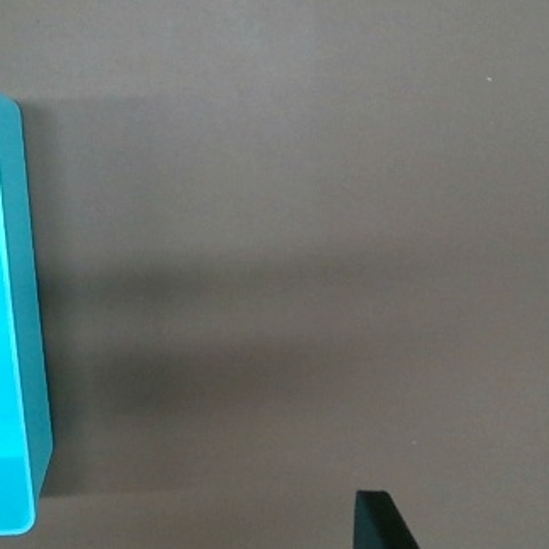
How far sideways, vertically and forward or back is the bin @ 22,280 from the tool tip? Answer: Left 4.9 in, up 0.6 in, forward 12.6 in
